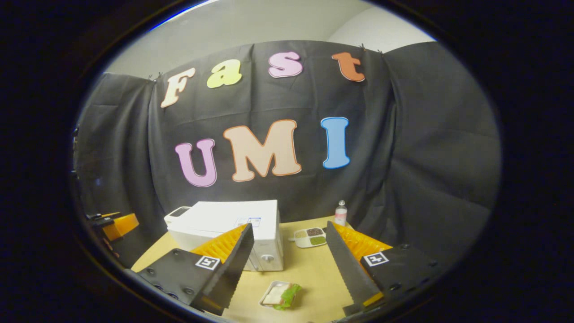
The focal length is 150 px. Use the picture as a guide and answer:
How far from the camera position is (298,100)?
0.665 m

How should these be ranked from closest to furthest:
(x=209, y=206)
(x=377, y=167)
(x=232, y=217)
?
(x=232, y=217), (x=209, y=206), (x=377, y=167)

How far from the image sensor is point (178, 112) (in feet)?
1.996

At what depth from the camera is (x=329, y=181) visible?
78.0cm

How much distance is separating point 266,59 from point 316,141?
0.619m

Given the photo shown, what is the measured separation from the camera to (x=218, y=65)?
559 mm

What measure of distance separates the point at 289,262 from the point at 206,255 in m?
0.570

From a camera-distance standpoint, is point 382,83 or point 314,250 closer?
point 314,250

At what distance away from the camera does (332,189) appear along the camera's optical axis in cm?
79.2

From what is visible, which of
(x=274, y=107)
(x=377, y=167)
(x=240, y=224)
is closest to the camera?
(x=240, y=224)

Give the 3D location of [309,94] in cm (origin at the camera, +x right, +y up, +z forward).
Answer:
(11.6, 42.2, 66.3)

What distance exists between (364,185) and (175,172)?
1.185 meters

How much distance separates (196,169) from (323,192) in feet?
2.463

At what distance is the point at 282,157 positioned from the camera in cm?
71.9

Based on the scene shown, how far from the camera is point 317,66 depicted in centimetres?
62.7

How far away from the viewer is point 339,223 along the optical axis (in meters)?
0.666

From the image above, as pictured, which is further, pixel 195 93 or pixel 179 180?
pixel 179 180

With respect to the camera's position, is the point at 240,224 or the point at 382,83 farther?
the point at 382,83

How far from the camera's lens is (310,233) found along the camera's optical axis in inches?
26.46

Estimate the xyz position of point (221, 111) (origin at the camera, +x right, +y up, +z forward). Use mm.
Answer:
(-339, 314, 641)

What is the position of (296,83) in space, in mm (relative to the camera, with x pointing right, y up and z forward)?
(51, 497, 649)

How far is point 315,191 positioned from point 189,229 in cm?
66.0

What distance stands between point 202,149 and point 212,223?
0.457m
